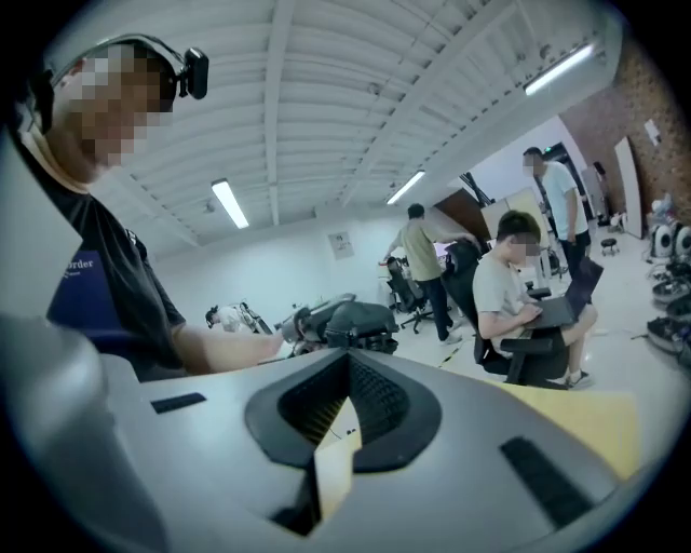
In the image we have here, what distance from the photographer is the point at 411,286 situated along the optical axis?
2341 millimetres

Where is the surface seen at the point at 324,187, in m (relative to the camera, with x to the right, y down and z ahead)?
(-0.460, -1.668, 3.003)

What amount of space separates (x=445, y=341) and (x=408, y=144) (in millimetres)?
3091

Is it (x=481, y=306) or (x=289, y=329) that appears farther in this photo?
(x=481, y=306)

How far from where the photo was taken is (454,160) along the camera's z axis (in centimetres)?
275.1

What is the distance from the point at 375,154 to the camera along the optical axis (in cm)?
221.8

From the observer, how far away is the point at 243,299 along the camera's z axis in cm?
291.6

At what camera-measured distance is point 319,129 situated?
1609 mm

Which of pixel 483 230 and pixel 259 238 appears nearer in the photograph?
pixel 259 238

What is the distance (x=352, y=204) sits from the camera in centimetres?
399.2

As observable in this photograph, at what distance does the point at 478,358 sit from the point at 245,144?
2862 millimetres

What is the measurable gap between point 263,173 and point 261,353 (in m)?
2.616

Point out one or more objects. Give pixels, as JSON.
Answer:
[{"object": "case", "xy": [363, 322]}]

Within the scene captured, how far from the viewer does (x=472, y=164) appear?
264.1cm

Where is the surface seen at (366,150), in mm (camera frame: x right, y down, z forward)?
(303, -1950, 2268)

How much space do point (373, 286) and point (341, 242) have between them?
4.100 ft

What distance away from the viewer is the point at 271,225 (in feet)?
10.951
